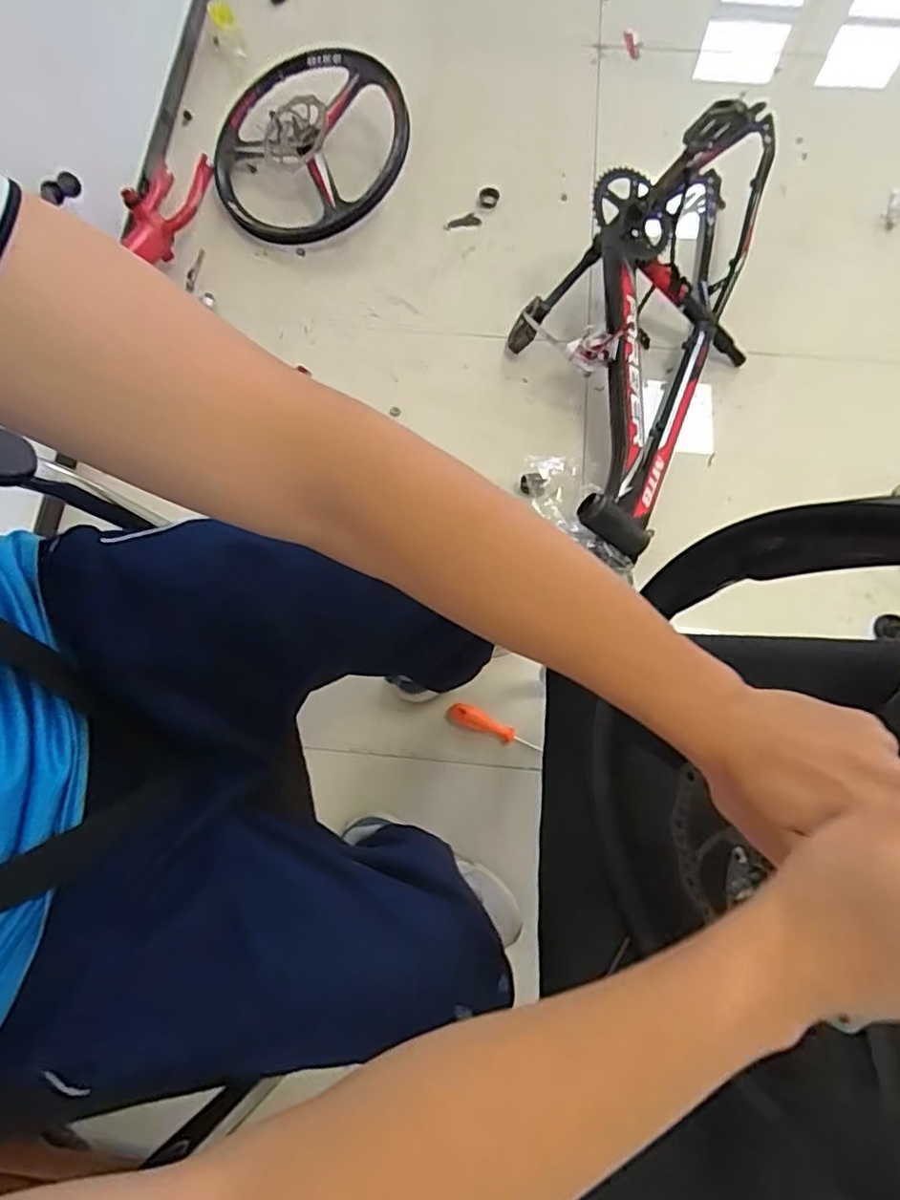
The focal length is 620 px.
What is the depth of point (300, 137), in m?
1.209
